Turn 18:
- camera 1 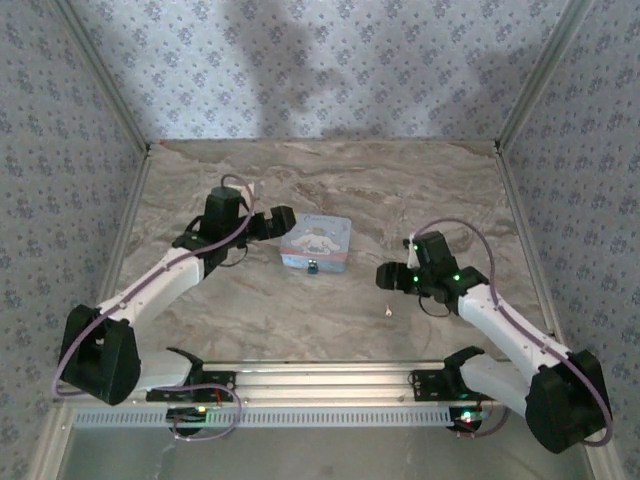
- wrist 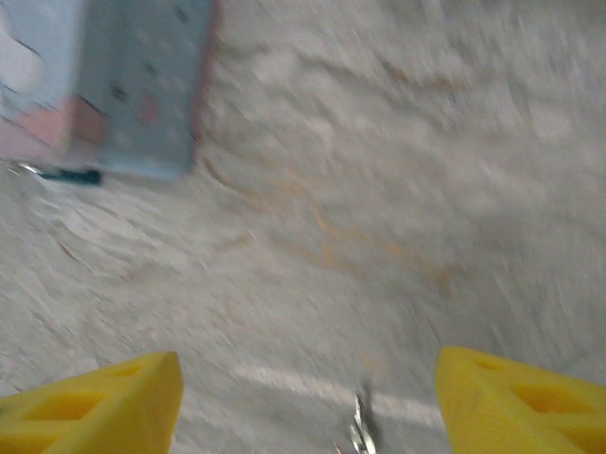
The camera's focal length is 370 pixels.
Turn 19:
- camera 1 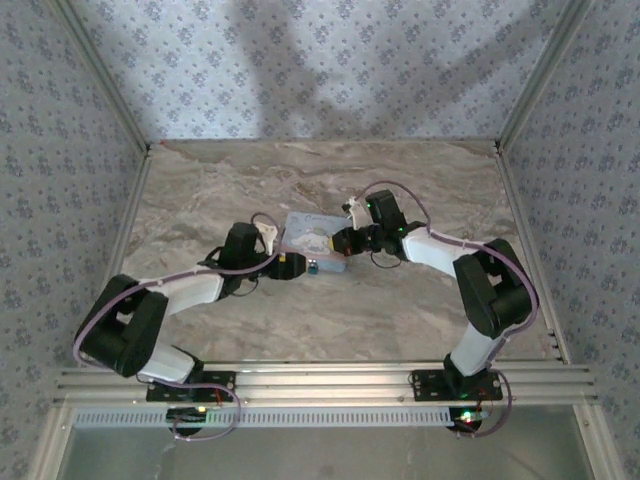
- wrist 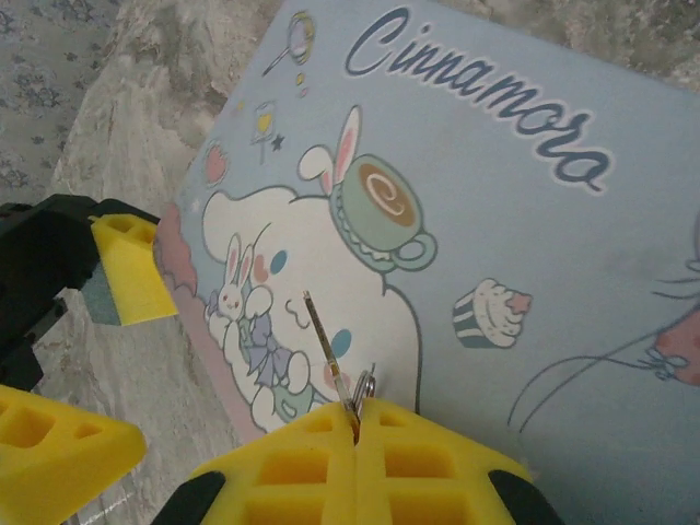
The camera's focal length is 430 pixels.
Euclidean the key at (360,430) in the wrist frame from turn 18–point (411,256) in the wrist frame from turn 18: 8 cm
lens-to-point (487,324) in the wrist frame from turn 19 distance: 9 cm
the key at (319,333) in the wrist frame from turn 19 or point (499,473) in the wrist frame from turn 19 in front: Point (499,473) in the wrist frame from turn 19
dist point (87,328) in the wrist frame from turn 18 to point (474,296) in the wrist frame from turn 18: 23 cm
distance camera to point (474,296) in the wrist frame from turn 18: 14 cm
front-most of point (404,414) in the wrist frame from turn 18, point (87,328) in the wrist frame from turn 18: Point (404,414) in the wrist frame from turn 18
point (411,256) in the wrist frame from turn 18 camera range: 16 cm
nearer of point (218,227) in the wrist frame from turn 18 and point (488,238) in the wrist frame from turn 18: Point (488,238) in the wrist frame from turn 18
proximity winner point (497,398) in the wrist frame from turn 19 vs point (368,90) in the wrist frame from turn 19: Point (497,398) in the wrist frame from turn 19
